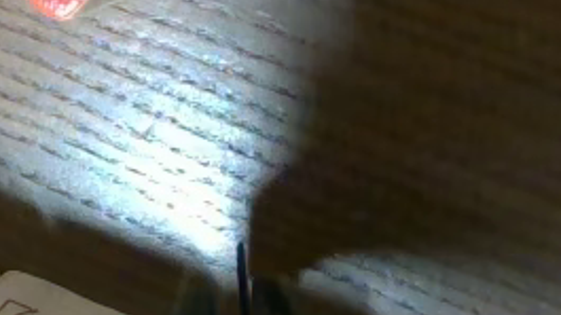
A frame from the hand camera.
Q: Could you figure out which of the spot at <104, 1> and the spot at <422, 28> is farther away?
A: the spot at <422, 28>
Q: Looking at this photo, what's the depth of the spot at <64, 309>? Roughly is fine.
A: 0.11m
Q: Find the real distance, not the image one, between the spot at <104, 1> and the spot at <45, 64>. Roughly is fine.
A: 0.04m
